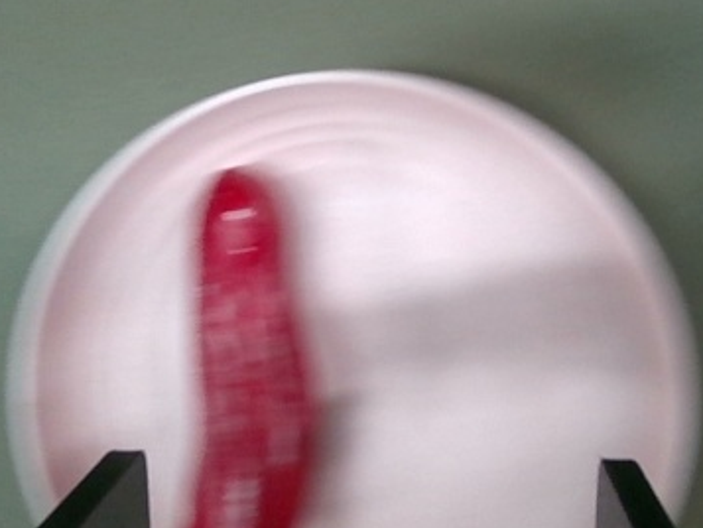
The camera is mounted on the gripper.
Sorting the image centre and the pink plate at pixel [491, 308] by x ascending, which comes first, the centre or the object?
[1] the centre
[2] the object
=> 1
Is the pink plate at pixel [491, 308] farther from the left or right edge of the photo?
[1] right
[2] left
=> 2
